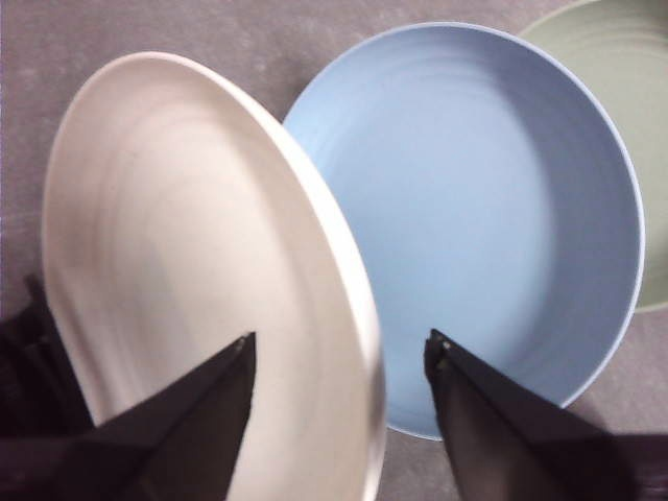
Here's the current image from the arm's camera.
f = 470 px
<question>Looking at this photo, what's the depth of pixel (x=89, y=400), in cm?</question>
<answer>23.7</answer>
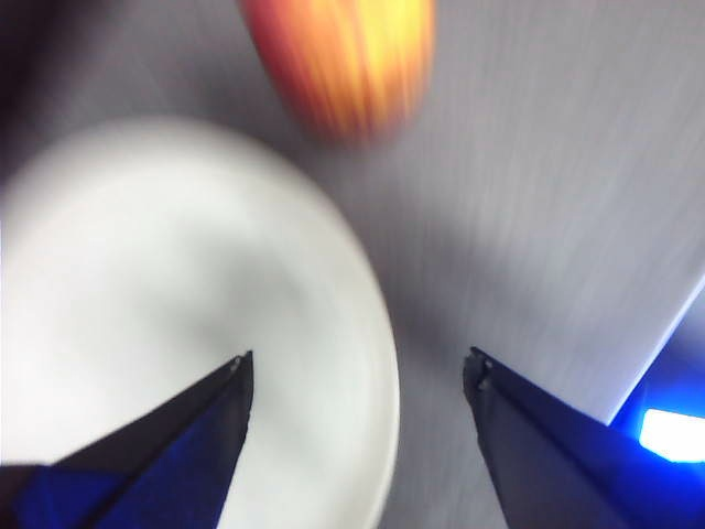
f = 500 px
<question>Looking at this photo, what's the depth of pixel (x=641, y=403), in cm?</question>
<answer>20.0</answer>
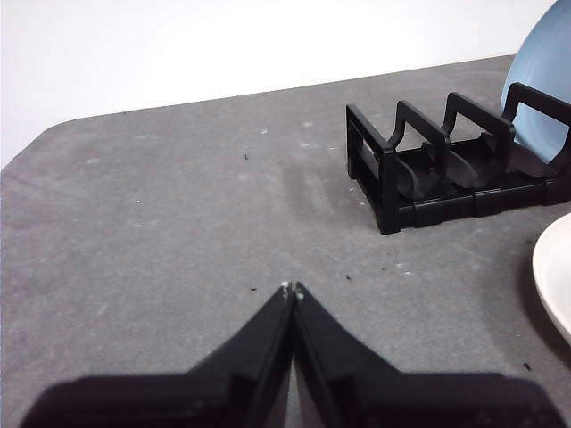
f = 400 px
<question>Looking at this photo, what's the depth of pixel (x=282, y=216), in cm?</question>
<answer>39.3</answer>
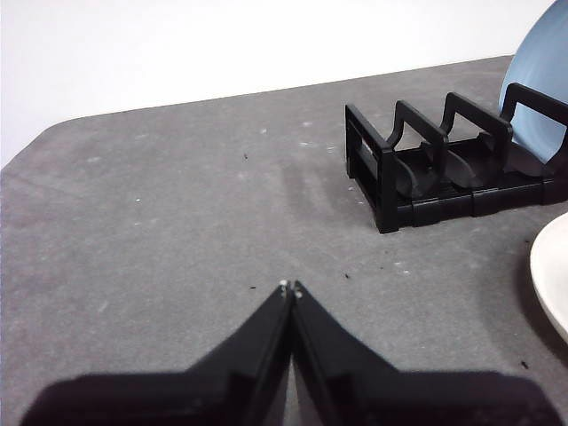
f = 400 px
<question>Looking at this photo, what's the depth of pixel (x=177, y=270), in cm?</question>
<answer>34.0</answer>
